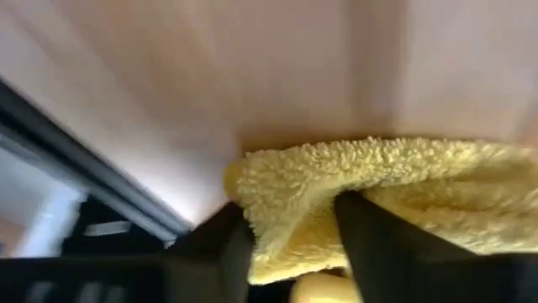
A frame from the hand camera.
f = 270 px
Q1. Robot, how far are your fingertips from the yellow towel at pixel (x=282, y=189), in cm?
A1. 2.5 cm

